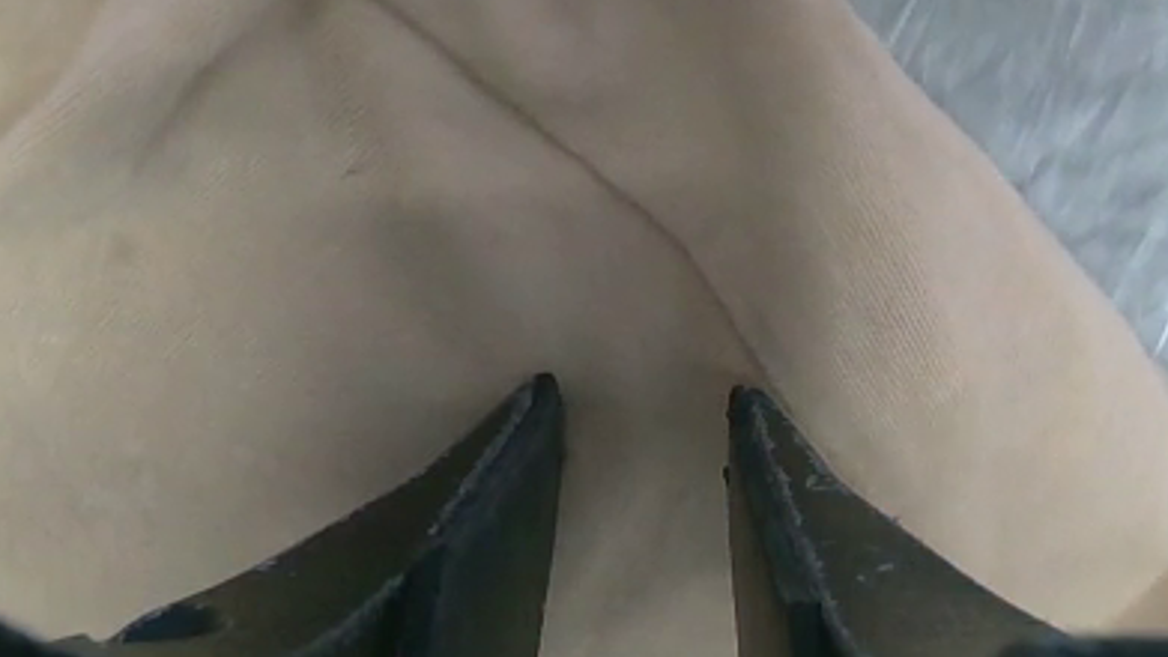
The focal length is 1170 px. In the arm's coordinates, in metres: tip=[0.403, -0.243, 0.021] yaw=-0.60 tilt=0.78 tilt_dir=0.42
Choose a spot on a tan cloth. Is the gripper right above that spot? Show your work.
Tan cloth: pixel (279, 40)
Going straight down, the gripper lands at: (596, 379)
Gap right in the image ≈ -0.039 m
Gap up in the image ≈ 0.046 m
Image right, in the arm's axes = (cos(yaw), sin(yaw)) = (cos(-0.60), sin(-0.60)) = (0.825, -0.565)
Image up, in the arm's axes = (-sin(yaw), cos(yaw)) = (0.565, 0.825)
Move = gap right * image right + gap up * image up = -0.039 * (0.825, -0.565) + 0.046 * (0.565, 0.825) = (-0.006, 0.060) m
Target = tip + move = (0.403, -0.243) + (-0.006, 0.060) = (0.397, -0.183) m
Length of the move = sqrt((-0.006)^2 + 0.060^2) = 0.060 m
Lined up (within 0.02 m)? 0.060 >= 0.02, so no
